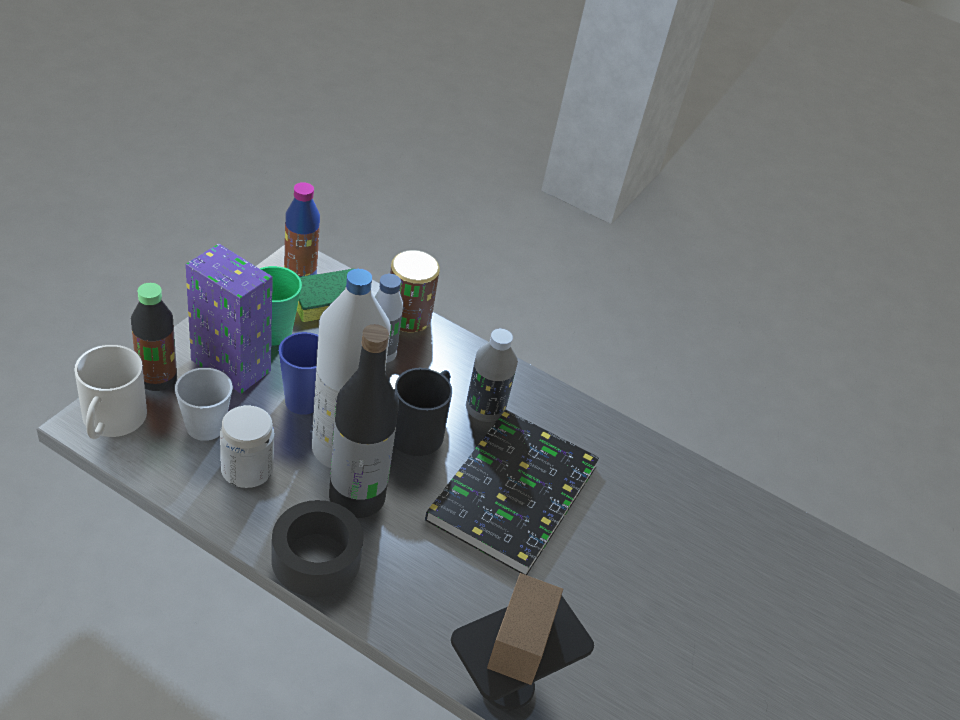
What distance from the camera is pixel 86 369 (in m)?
1.42

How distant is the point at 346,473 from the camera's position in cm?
133.6

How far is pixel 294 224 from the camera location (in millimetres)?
1621

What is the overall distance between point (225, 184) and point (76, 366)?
6.697 feet

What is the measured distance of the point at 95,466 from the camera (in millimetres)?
1391

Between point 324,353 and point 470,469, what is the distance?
0.28 metres

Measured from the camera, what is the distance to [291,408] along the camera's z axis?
1.50 meters

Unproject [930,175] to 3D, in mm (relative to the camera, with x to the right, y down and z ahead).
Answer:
(1708, -700, 4021)

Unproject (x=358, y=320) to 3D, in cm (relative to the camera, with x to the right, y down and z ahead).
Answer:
(-14.6, -4.7, 127.5)

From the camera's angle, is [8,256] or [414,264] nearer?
[414,264]

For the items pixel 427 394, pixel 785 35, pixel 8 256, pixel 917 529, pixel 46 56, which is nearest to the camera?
pixel 427 394

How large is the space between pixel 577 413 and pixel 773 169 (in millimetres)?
2592

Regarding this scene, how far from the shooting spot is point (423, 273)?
1594 millimetres

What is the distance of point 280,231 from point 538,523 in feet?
6.62

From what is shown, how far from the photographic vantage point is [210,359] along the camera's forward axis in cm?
151.4

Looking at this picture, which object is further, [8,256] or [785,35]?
[785,35]

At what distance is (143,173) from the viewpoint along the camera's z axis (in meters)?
3.31
